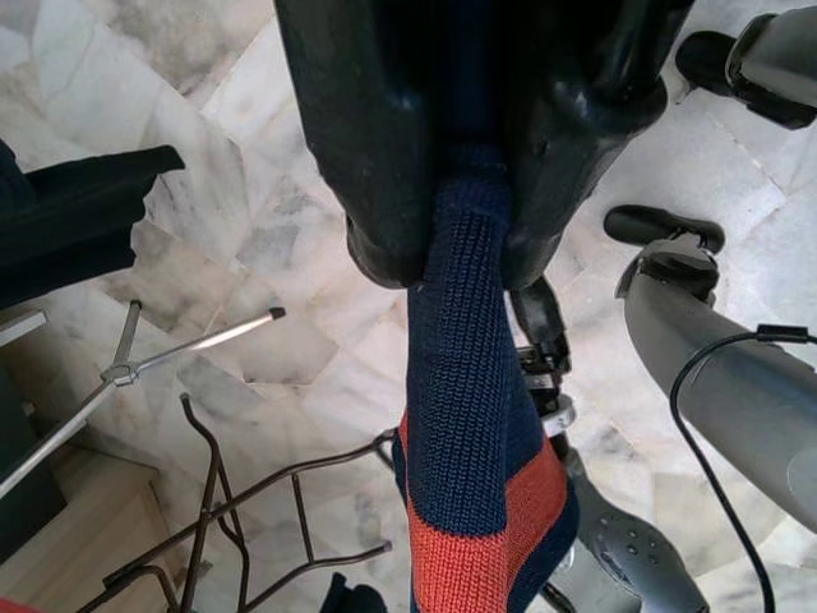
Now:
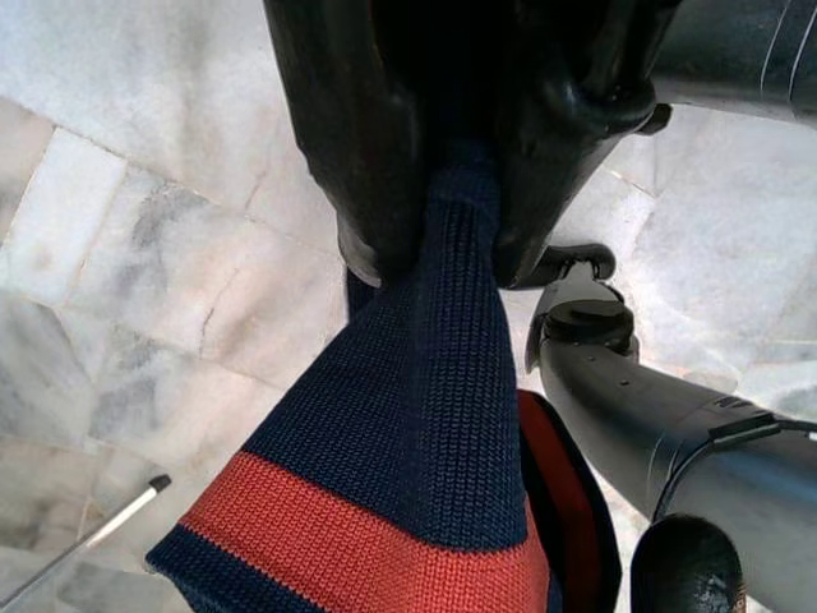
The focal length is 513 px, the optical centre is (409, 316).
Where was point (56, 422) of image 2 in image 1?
[215, 239]
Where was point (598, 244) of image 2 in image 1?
[713, 223]
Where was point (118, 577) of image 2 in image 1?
[222, 377]
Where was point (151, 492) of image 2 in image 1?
[267, 317]
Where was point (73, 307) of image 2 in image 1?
[256, 150]
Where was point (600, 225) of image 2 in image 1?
[723, 207]
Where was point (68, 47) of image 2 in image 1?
out of view
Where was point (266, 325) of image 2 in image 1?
hidden
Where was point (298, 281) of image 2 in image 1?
hidden
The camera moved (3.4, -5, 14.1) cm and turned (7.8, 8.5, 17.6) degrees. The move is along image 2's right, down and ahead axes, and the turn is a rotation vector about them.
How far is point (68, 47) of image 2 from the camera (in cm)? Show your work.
In image 1: out of view, so can't triangulate
Estimated depth ≈ 67.6 cm
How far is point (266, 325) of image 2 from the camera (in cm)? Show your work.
In image 1: hidden, so can't triangulate
Estimated depth ≈ 81.5 cm
